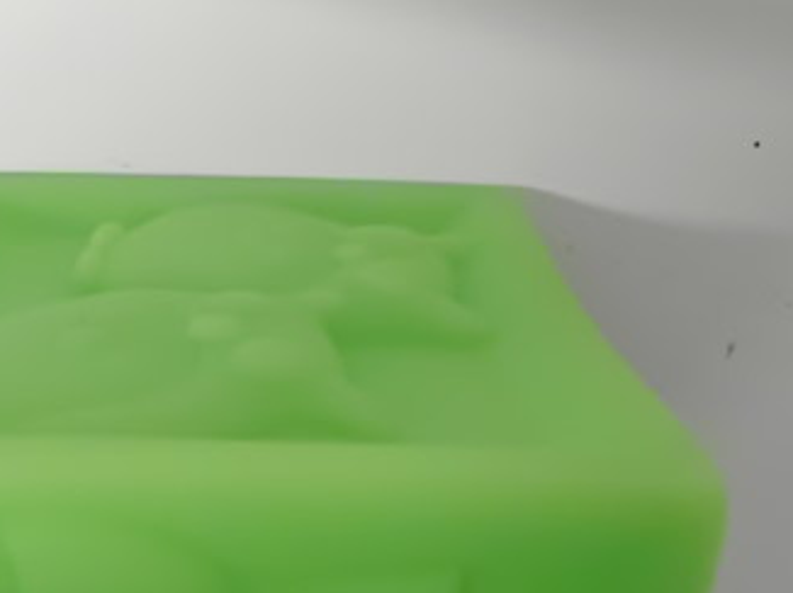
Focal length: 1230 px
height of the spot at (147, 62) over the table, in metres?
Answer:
0.000
